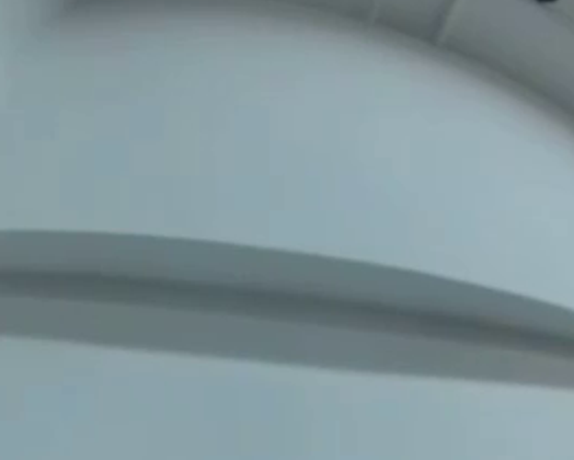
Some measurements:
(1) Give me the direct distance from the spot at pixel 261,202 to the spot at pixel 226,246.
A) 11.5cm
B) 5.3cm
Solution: A
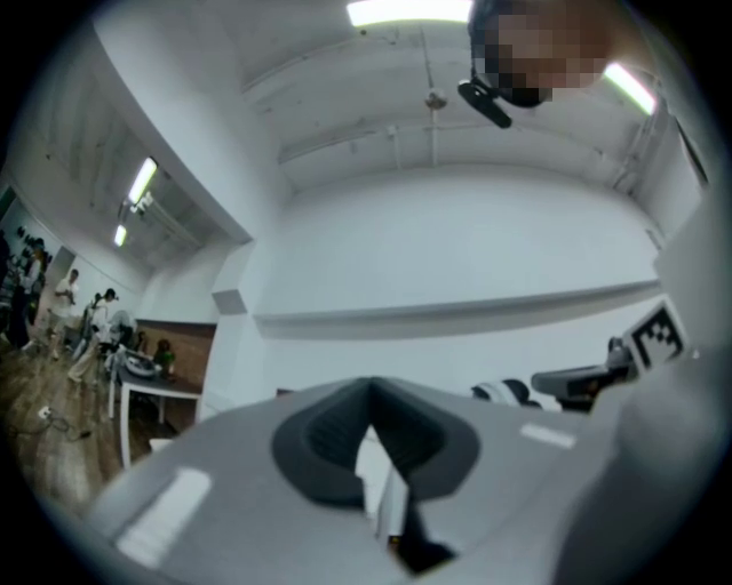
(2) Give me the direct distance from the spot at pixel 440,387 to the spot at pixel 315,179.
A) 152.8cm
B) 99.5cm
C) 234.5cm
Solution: C
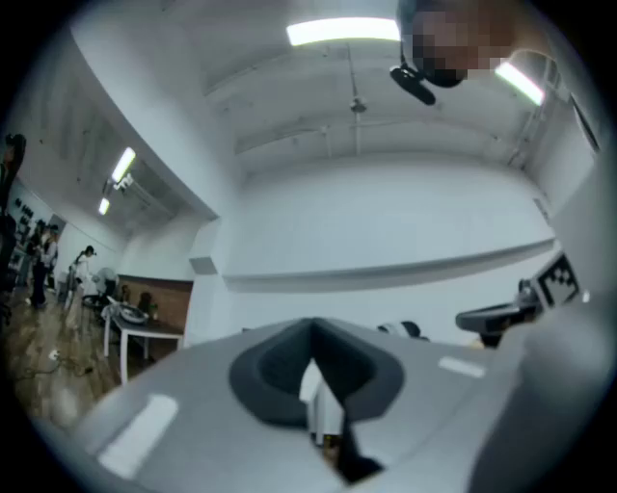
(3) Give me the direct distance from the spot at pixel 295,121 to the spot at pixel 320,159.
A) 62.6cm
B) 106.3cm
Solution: A
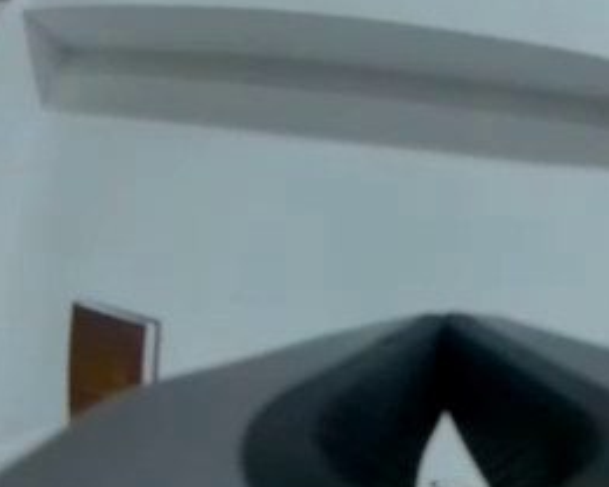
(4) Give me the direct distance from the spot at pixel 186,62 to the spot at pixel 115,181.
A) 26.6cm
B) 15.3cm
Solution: A
